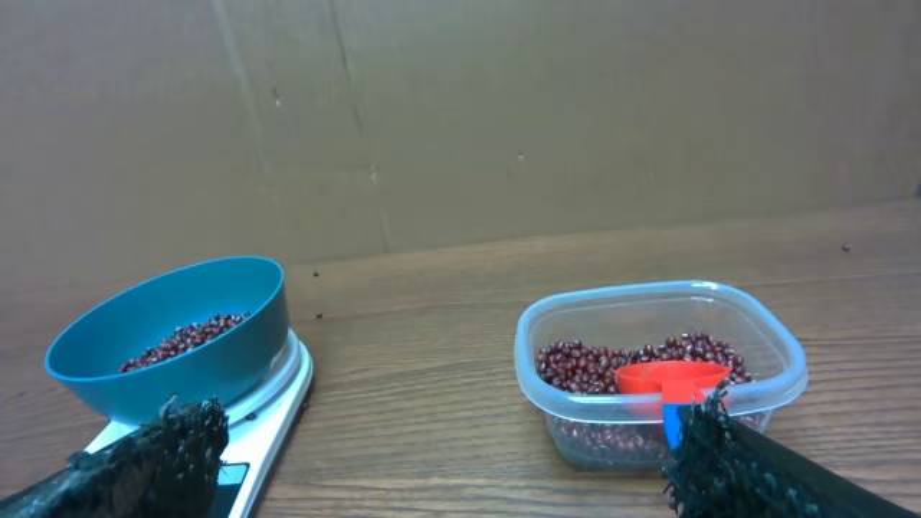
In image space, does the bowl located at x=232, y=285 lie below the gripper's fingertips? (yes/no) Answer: no
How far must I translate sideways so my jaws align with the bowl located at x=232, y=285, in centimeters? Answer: 21.2 left
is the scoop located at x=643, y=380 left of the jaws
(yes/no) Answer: no
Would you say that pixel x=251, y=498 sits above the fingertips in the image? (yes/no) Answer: no
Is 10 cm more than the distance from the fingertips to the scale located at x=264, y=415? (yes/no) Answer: no
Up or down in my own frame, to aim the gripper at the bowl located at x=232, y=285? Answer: down
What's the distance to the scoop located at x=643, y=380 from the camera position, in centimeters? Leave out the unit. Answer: 27.6
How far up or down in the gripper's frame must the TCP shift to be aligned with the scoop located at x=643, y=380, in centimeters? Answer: 11.1 down
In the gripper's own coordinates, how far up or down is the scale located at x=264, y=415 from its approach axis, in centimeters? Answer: 18.3 down
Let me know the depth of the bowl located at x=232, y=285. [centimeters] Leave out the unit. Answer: 43.5
